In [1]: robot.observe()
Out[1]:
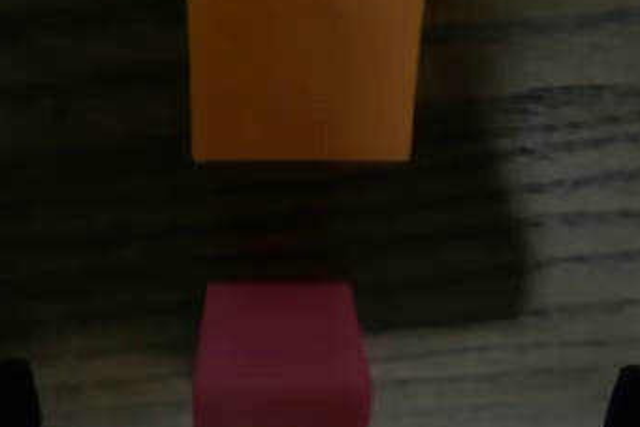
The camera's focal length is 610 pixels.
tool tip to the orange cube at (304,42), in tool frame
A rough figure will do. 0cm left, 6cm up and 1cm back
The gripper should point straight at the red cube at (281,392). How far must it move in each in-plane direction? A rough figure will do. 0cm left and 1cm up
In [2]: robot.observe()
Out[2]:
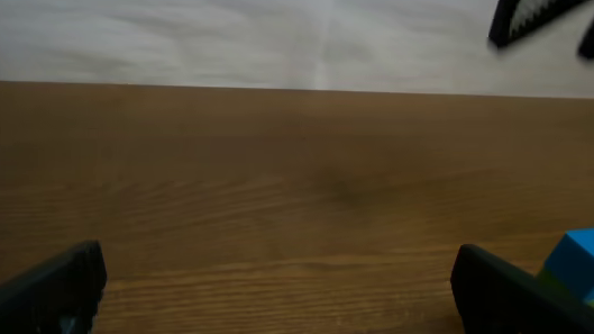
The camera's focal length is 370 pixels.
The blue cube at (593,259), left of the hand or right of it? right
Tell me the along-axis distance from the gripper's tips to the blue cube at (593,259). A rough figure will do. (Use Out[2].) approx. 13cm
